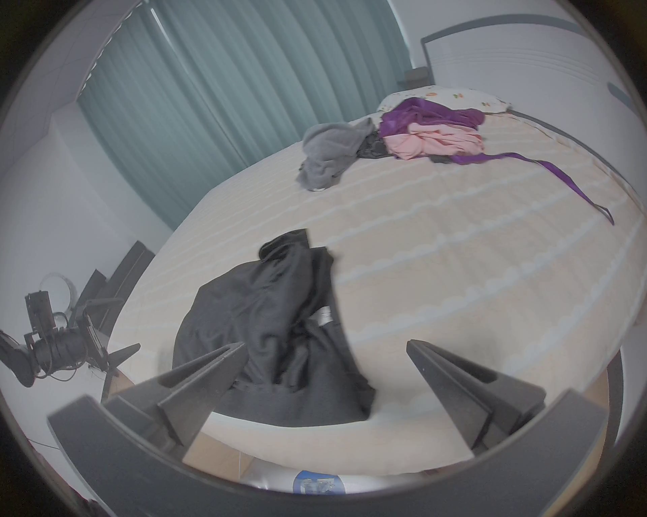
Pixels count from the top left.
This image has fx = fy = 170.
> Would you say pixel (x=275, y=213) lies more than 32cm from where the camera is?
Yes.
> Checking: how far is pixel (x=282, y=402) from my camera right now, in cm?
Approx. 13.7cm.
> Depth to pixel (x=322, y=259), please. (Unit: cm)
Approx. 23.1cm.
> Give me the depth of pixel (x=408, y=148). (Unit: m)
Approx. 0.342m.
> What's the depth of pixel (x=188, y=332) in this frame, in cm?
Approx. 24.2cm.
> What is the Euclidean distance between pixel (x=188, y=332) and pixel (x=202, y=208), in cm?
Approx. 100.9cm.
